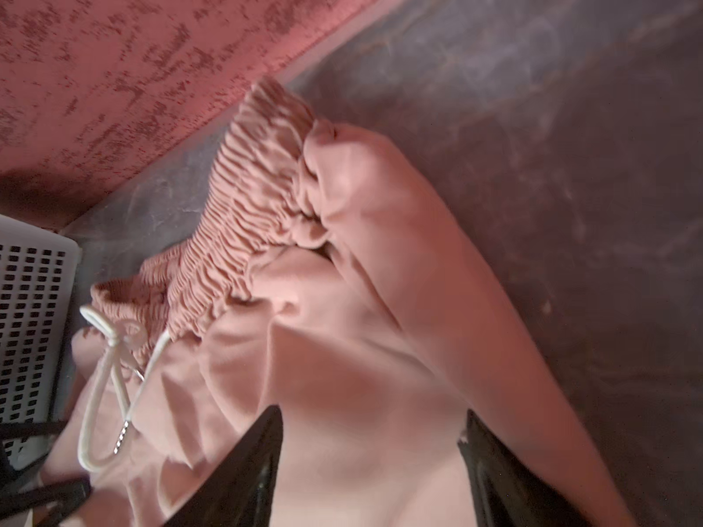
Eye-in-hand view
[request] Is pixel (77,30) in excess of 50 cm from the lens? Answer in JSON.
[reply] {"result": false}
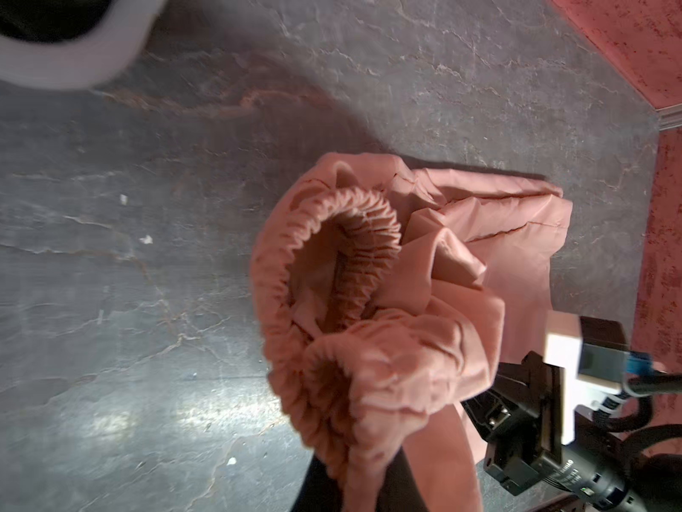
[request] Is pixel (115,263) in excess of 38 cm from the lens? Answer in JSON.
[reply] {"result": false}
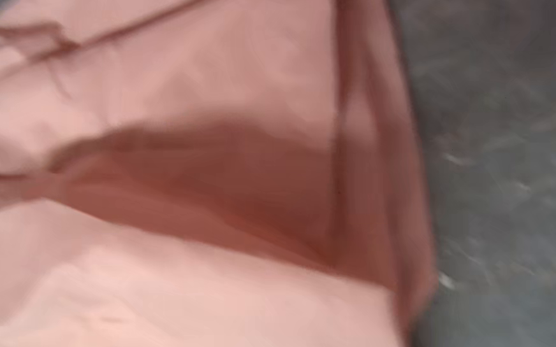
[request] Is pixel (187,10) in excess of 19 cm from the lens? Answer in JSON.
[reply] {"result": true}
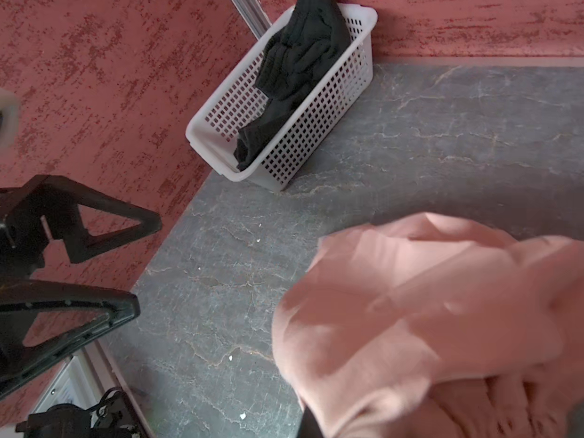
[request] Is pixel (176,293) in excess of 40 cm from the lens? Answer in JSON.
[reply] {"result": true}
